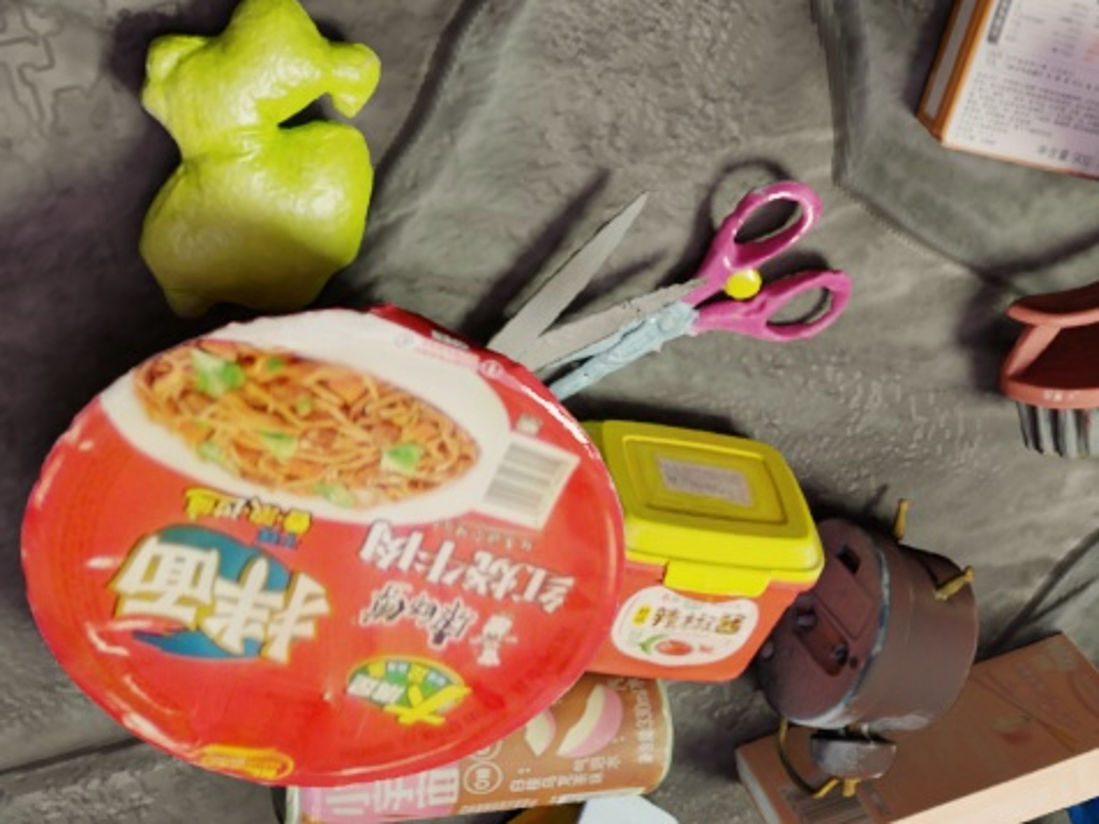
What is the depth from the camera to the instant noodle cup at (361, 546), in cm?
71.4
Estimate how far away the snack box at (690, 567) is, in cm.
78.9
